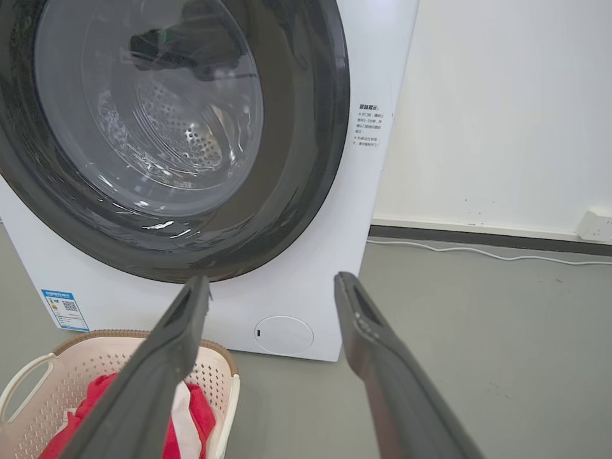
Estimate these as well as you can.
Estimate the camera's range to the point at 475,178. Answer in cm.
106cm, roughly.
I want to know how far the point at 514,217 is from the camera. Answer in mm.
It's about 1124mm away.
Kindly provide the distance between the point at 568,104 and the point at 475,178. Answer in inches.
Roughly 11in in a straight line.
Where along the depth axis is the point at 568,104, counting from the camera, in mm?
Close to 941mm.
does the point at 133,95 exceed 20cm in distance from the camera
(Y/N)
Y.
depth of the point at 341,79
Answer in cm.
Depth: 34cm.
